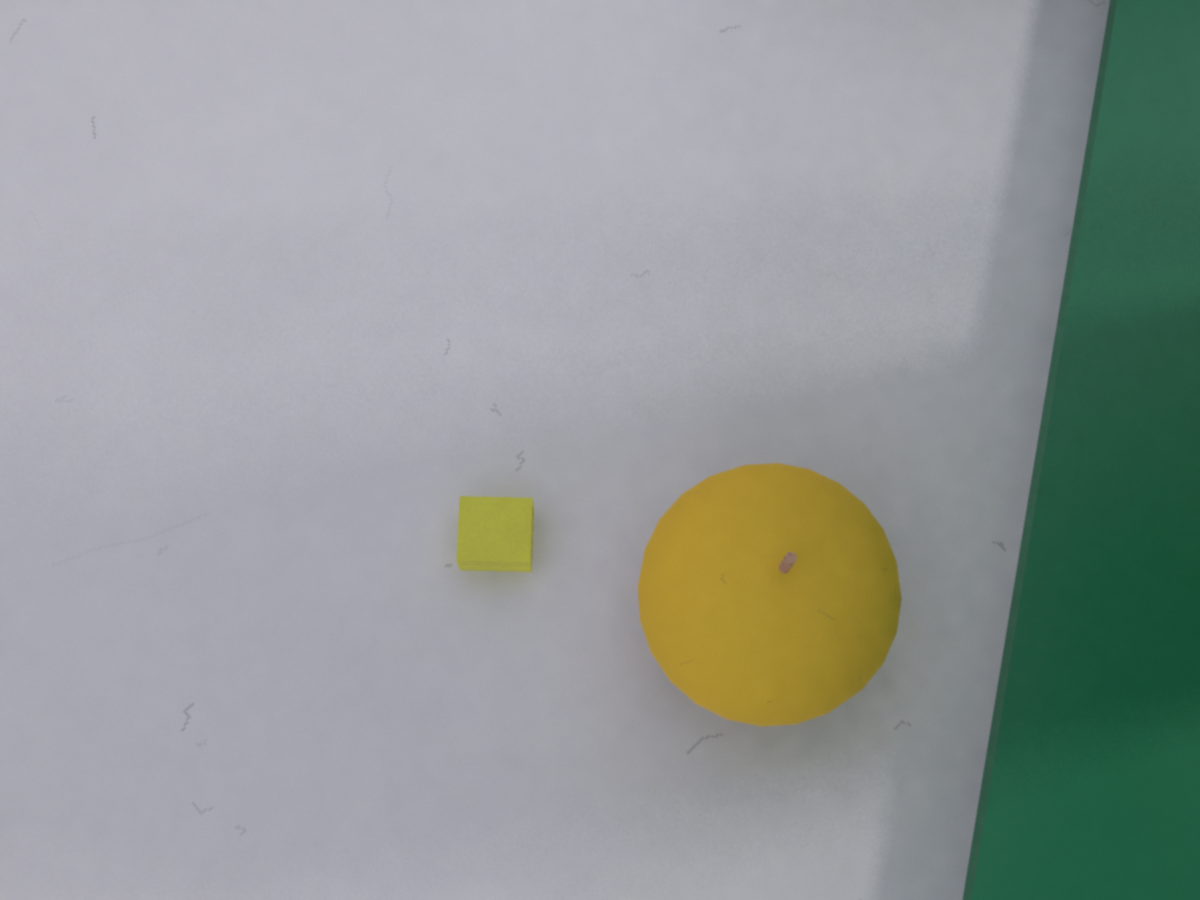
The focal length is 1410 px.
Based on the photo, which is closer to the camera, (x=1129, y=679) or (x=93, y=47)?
(x=1129, y=679)

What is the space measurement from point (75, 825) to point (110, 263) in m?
0.149

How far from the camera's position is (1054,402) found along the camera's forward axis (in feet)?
1.215

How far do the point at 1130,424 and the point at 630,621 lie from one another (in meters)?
0.140

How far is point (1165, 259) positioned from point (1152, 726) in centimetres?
12.6

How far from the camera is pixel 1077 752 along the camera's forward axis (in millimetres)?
344

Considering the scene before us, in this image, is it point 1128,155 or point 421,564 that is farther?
point 1128,155

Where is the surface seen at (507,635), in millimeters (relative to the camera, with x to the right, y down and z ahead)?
(-23, 47, 359)

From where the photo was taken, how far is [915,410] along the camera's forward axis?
14.88 inches

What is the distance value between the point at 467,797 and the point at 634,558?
73 mm

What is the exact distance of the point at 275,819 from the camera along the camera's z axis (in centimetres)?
34.5

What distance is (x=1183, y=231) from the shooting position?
38.5cm

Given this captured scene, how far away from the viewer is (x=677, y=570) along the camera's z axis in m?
0.315

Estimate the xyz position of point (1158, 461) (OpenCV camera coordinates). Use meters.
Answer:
(0.145, 0.003, 0.366)

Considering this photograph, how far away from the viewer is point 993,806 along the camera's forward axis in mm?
340

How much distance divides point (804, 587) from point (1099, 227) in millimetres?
151

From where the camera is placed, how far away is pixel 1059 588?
356 millimetres

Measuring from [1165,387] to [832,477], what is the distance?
0.298 ft

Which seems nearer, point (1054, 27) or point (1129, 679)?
point (1129, 679)

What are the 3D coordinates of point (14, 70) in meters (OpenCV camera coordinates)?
(-0.168, -0.109, 0.405)

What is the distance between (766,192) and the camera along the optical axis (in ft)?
1.300
